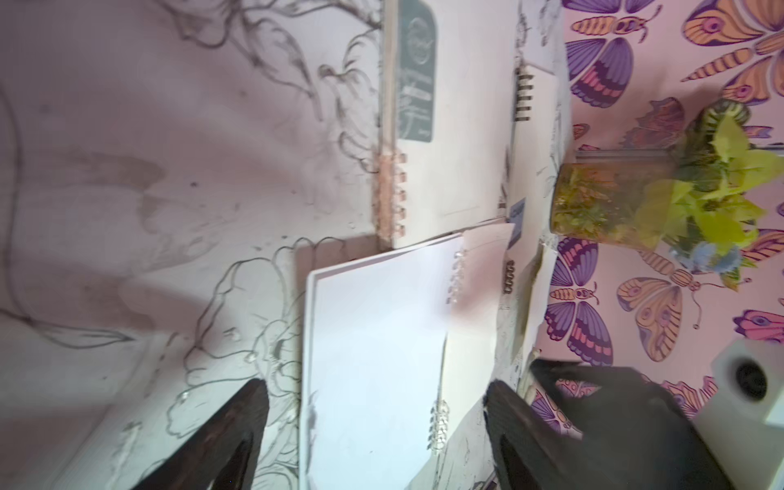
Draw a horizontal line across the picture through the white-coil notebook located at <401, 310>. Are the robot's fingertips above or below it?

below

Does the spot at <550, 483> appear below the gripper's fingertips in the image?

yes

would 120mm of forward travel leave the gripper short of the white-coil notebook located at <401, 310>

no

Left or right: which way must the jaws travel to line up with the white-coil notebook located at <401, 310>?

right

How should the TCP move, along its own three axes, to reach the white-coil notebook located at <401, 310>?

right by 15mm, down by 34mm, forward by 81mm

